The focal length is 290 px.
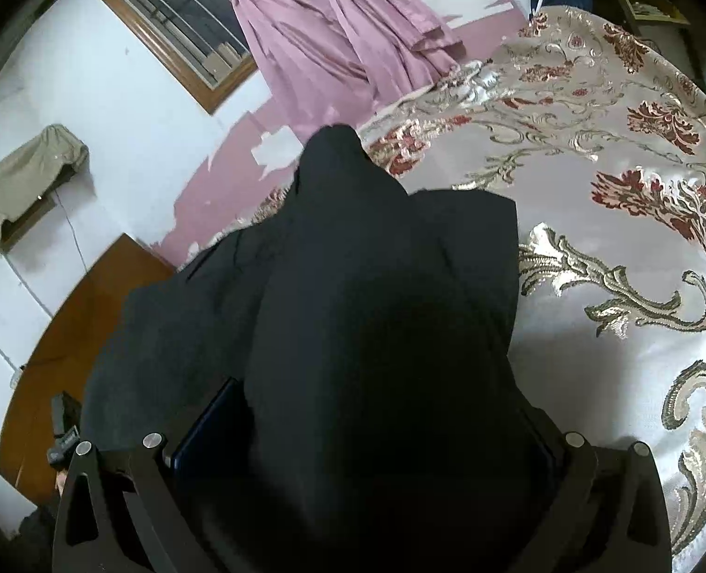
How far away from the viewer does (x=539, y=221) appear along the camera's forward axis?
0.415 ft

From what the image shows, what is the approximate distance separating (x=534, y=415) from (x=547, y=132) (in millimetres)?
344

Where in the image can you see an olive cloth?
[34,173]

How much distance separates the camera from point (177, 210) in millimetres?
1244

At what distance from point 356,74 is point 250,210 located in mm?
612

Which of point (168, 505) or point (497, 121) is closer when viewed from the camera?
point (168, 505)

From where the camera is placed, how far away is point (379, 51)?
0.70m

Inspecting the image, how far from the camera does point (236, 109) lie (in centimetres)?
92.8

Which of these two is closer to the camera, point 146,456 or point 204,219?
point 146,456

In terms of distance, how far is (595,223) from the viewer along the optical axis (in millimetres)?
106

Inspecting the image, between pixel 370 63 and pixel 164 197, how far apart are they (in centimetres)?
114.6

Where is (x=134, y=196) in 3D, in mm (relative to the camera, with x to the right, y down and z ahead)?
(-1196, -501, 1173)

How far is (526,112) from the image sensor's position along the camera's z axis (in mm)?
308

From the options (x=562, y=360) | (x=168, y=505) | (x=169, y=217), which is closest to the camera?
(x=168, y=505)

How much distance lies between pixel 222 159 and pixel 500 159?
47.58 inches

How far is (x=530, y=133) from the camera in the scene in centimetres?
21.7

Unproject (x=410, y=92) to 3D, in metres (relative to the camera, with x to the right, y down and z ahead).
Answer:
(0.189, -0.659, 0.794)

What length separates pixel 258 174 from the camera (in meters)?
1.12
